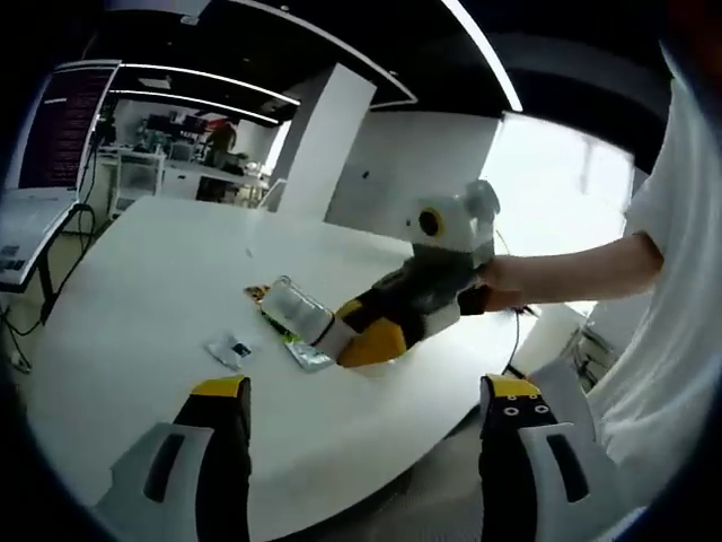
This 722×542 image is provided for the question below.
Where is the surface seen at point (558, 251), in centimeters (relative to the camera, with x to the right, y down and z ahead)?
(195.6, -19.4, 182.8)

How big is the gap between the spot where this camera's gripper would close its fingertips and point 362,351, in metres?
0.037

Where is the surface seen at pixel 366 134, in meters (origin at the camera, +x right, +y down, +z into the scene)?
(0.005, -2.314, 3.623)

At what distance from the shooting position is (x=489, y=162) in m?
2.352

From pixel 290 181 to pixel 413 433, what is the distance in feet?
9.740

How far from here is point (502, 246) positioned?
2.283m

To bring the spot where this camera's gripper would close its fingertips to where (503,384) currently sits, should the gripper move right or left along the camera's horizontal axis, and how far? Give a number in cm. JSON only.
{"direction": "right", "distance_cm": 6.7}

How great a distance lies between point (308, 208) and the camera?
307.2cm

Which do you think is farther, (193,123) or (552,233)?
(193,123)

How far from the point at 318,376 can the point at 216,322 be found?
0.586ft

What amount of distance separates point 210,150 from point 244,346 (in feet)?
13.672

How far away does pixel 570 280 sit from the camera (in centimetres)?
19.3

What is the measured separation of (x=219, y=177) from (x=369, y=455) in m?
2.618

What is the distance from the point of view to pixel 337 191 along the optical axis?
153.80 inches

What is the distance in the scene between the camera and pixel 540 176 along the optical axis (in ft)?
6.345

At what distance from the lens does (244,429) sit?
0.070m

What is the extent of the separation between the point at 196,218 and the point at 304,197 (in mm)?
2406

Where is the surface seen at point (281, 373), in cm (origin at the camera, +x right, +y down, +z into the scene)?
(-11.1, 13.5, 28.0)

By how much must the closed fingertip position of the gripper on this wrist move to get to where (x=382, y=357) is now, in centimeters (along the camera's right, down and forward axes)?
(1.5, 1.2, 3.9)

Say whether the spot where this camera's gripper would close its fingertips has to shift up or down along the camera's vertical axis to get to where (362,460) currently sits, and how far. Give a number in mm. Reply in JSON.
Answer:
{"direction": "down", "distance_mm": 155}

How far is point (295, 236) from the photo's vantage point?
0.893 meters

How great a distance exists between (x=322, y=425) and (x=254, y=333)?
17.5 cm

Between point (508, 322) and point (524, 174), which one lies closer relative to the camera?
point (508, 322)

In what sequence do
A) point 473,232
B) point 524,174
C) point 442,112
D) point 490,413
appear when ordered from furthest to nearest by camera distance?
point 442,112 > point 524,174 > point 473,232 > point 490,413

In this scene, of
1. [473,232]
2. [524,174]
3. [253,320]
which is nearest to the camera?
[473,232]

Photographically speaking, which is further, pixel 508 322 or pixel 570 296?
pixel 508 322

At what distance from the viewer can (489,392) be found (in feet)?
0.287
